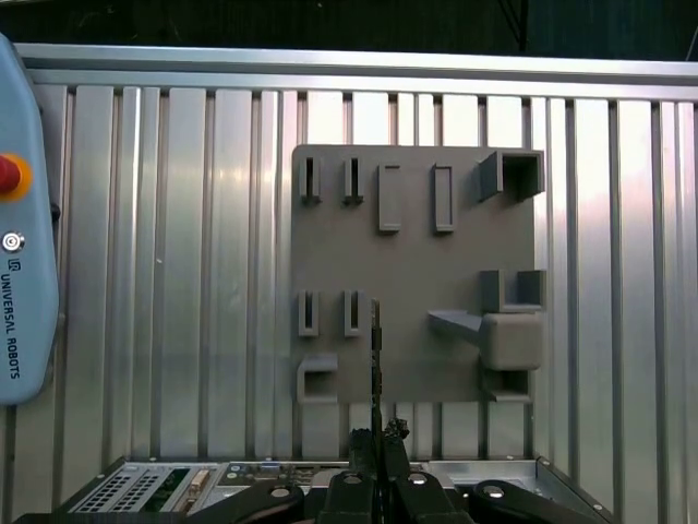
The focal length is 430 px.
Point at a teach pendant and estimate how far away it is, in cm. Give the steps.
Pixel: (22, 218)
Edge pixels: (29, 81), (29, 399)
Apparent size = 399 - 81 = 318 px
Real size ≈ 24.5 cm
Distance = focal length * real size / apparent size = 430 * 24.5 / 318 = 33.1 cm
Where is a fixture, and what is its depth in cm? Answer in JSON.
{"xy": [414, 263], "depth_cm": 36.3}
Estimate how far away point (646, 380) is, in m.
0.37
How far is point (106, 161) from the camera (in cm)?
36.3
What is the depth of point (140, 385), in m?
0.36
